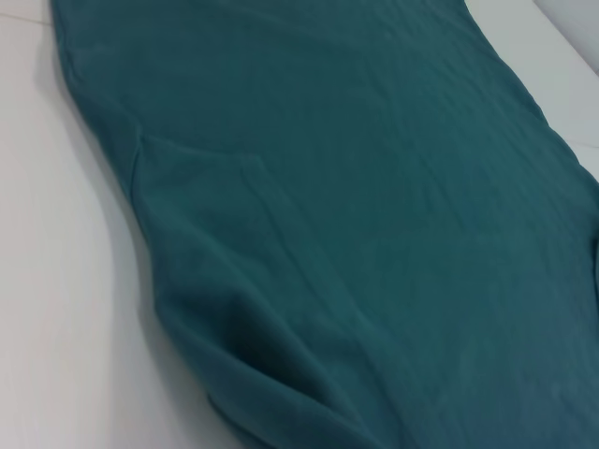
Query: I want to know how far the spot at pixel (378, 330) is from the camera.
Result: 0.303 m
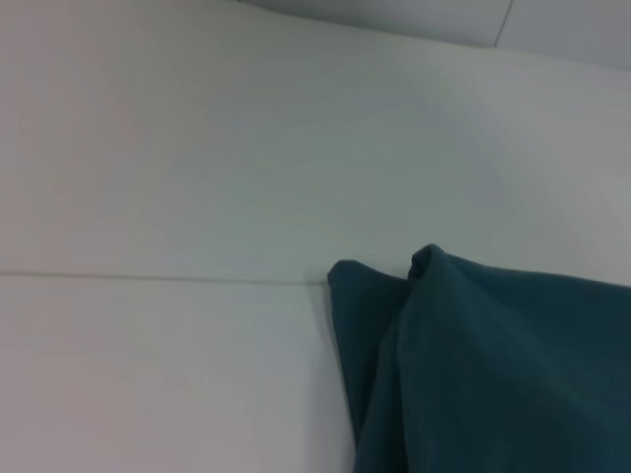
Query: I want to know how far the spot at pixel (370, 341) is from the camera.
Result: 0.307 m
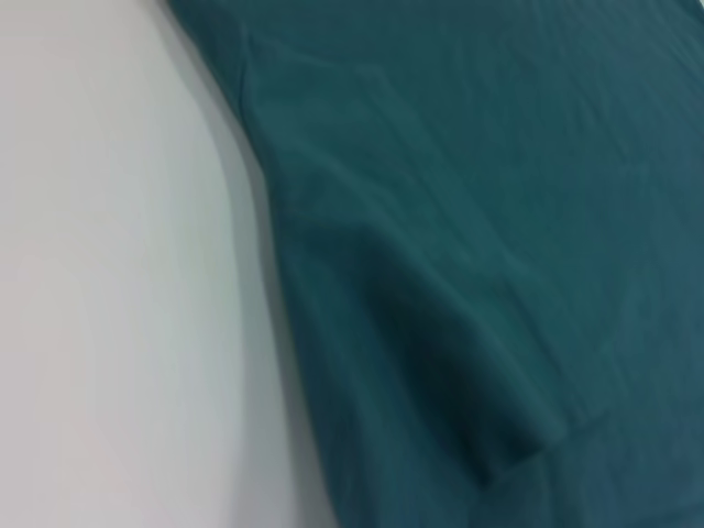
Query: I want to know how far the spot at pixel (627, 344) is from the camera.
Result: 0.304 m
